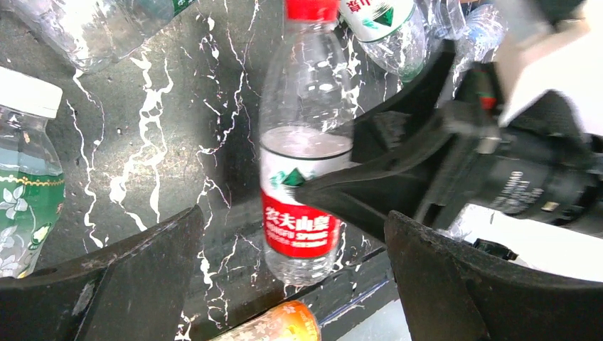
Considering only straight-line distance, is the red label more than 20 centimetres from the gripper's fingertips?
no
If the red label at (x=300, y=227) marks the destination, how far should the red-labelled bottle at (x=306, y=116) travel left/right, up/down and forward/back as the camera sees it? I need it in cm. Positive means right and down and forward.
[-0.4, +7.6, +3.4]
